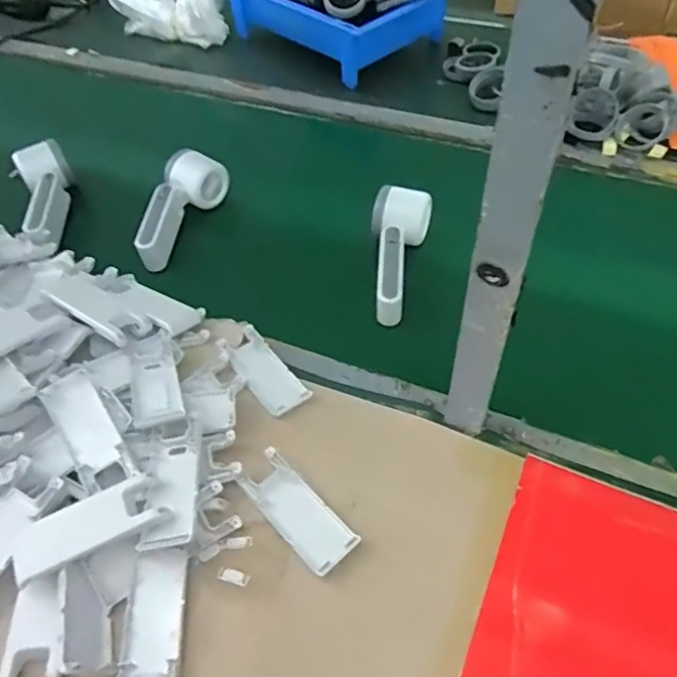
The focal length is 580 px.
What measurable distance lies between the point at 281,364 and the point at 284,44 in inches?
27.16

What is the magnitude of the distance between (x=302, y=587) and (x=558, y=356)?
0.466 meters

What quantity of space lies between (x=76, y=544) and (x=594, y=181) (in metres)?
0.682

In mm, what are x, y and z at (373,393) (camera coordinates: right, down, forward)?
(31, 49, 516)

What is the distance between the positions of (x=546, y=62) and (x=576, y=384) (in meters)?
0.548

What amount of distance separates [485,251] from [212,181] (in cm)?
44.5

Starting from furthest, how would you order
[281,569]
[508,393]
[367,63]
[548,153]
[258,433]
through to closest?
[367,63], [508,393], [258,433], [281,569], [548,153]

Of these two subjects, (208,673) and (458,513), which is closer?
(208,673)

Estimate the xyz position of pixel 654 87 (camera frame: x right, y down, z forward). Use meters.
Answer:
(0.397, -0.316, 0.728)

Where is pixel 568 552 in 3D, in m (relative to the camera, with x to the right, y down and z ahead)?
(0.164, 0.152, 0.412)

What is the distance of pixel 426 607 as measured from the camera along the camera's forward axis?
1.305 feet

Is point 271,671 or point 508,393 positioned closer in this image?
point 271,671

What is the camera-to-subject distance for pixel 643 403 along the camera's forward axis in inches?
27.29

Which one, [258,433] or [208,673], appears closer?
[208,673]

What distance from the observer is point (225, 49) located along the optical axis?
98.4 cm

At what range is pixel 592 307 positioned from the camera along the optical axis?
717mm

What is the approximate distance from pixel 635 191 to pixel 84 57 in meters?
0.897

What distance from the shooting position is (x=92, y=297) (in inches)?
22.28

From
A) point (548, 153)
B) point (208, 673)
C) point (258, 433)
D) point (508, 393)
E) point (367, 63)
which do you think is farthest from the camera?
point (367, 63)

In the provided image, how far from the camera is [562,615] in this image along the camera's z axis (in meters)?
0.389

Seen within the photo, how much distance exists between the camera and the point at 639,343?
698mm

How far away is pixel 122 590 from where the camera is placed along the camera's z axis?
40.4 cm

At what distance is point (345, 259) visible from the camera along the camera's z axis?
2.223 feet
